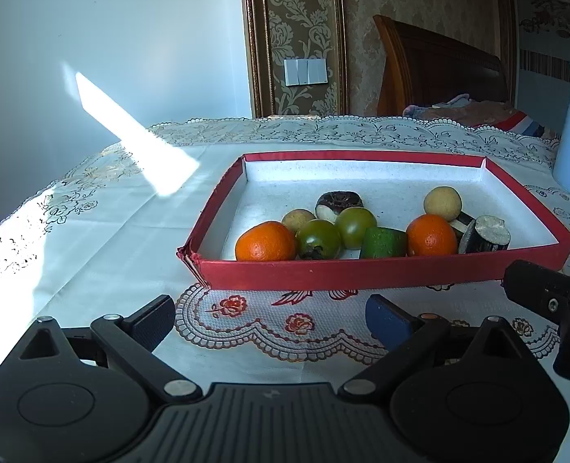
Seen from the camera, the spot at pixel [94, 111] lies at a depth of 69 cm.
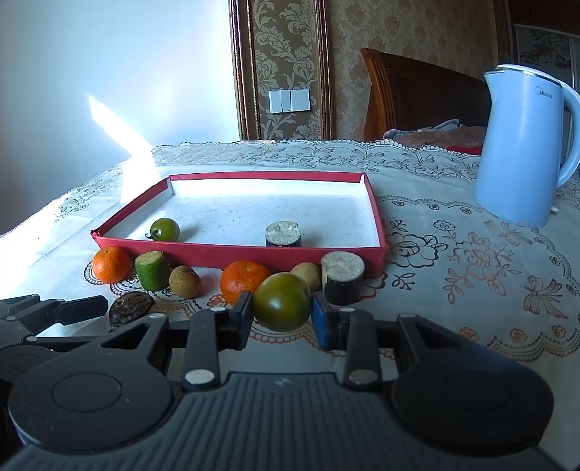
Seen from the camera, the spot at pixel [170, 294] lies at a depth of 24 cm.
